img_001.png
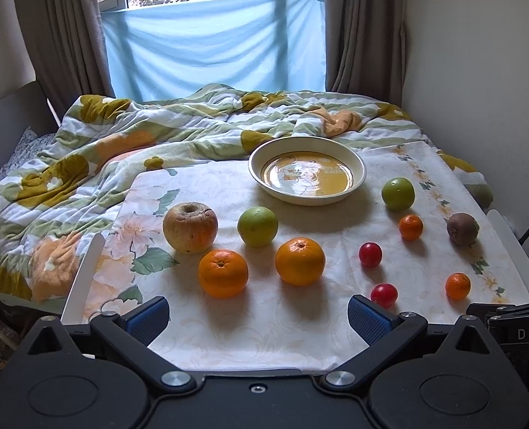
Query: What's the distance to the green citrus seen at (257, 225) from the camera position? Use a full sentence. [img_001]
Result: The green citrus seen at (257, 225) has a depth from the camera of 34.0 centimeters.
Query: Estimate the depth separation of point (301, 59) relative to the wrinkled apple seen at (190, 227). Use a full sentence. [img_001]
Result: Along the optical axis, point (301, 59) is offset behind the wrinkled apple seen at (190, 227) by 115.5 centimeters.
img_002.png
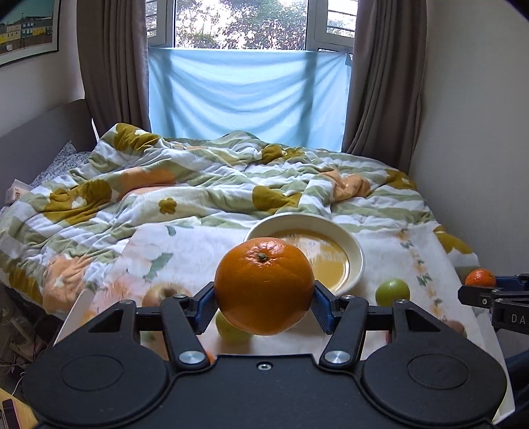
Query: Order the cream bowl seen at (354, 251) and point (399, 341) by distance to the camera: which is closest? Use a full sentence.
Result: From the camera's viewpoint, the closer of the cream bowl seen at (354, 251) and point (399, 341) is point (399, 341).
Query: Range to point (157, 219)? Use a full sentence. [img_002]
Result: The photo places point (157, 219) at a depth of 75.8 centimeters.
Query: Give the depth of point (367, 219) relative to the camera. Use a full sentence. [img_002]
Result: The distance from the camera to point (367, 219) is 83.6 centimeters.
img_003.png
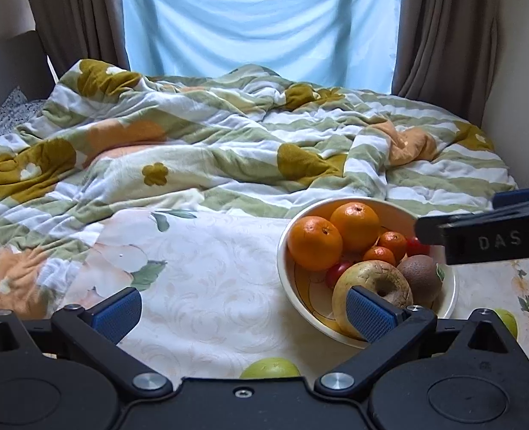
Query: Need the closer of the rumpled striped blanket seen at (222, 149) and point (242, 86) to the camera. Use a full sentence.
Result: Measured from the camera, the closer of the rumpled striped blanket seen at (222, 149) and point (242, 86) is the rumpled striped blanket seen at (222, 149).
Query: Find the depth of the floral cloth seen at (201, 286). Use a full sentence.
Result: The floral cloth seen at (201, 286) sits 32.0 centimeters from the camera.
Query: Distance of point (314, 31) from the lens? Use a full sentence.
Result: Point (314, 31) lies at roughly 126.0 centimeters from the camera.
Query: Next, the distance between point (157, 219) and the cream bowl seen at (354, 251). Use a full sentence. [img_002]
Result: The distance of point (157, 219) from the cream bowl seen at (354, 251) is about 62.4 centimeters.
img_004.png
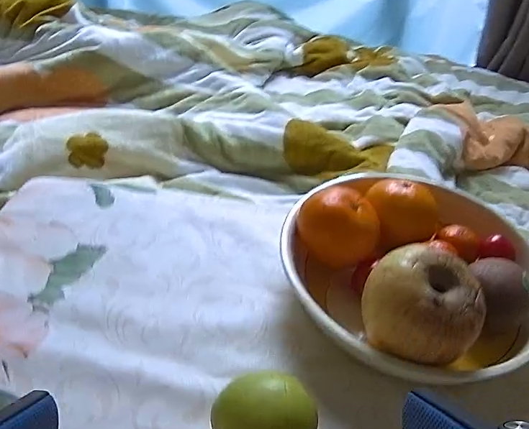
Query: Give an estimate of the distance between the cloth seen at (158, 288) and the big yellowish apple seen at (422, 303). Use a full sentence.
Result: The distance separating the cloth seen at (158, 288) and the big yellowish apple seen at (422, 303) is roughly 17.1 centimeters.
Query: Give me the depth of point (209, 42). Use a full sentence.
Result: The range from the camera to point (209, 42) is 107.5 centimeters.
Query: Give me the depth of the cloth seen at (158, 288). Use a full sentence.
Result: The camera's distance to the cloth seen at (158, 288) comes out to 34.6 centimeters.
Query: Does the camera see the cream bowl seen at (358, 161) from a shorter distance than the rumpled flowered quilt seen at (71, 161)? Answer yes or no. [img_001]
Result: Yes.
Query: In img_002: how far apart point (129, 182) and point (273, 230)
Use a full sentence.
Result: Point (129, 182) and point (273, 230) are 71.7 centimeters apart.
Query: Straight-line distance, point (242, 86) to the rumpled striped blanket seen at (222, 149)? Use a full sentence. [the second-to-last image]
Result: Going straight from point (242, 86) to the rumpled striped blanket seen at (222, 149) covers 47.8 centimeters.
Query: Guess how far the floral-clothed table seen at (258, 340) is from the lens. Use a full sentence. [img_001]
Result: The distance from the camera to the floral-clothed table seen at (258, 340) is 26.7 centimeters.
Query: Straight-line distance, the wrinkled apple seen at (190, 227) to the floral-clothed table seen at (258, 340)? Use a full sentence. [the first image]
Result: The distance of the wrinkled apple seen at (190, 227) from the floral-clothed table seen at (258, 340) is about 15.1 centimeters.
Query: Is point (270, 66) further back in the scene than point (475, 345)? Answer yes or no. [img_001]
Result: Yes.
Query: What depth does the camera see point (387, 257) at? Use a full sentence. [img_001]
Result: Point (387, 257) lies at roughly 34.4 centimeters from the camera.
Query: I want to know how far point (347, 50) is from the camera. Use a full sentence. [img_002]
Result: Point (347, 50) has a depth from the camera of 114.1 centimeters.
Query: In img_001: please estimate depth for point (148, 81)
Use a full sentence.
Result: The depth at point (148, 81) is 145.1 centimeters.
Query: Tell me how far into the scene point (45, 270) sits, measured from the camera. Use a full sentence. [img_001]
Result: The distance between the lens and point (45, 270) is 57.4 centimeters.
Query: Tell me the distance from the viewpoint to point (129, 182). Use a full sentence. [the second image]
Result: Point (129, 182) sits 86.2 centimeters from the camera.
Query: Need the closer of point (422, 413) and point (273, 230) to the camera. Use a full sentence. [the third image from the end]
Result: Comparing point (422, 413) with point (273, 230), the nearer to the camera is point (422, 413).
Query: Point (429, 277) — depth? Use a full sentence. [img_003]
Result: The distance from the camera to point (429, 277) is 27.6 centimeters.
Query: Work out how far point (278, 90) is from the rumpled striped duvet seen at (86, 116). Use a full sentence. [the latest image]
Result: The real-world distance between point (278, 90) and the rumpled striped duvet seen at (86, 116) is approximately 41.0 centimeters.
